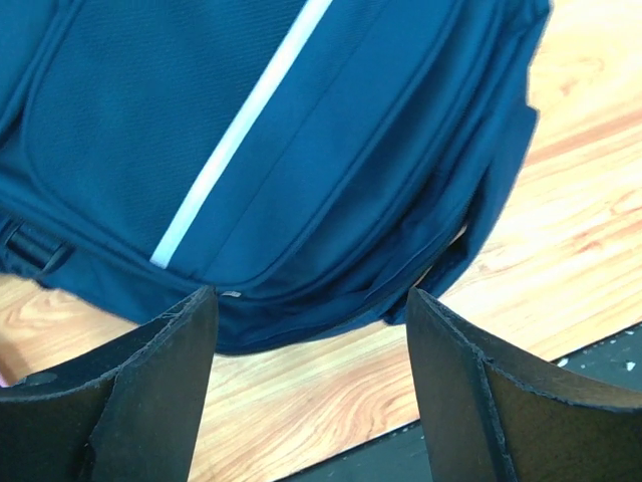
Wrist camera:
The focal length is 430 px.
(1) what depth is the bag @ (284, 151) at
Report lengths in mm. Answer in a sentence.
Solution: That's 218 mm.
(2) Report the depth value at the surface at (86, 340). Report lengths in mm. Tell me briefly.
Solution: Estimated at 284 mm.
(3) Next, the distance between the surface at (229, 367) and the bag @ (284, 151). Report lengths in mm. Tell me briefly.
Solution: Close to 150 mm.
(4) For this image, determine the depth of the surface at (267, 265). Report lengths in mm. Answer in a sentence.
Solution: It's about 224 mm away.
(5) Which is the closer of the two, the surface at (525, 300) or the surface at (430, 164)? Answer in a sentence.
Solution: The surface at (430, 164) is closer to the camera.
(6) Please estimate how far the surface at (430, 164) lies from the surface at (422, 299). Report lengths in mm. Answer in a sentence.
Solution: The distance is about 120 mm.
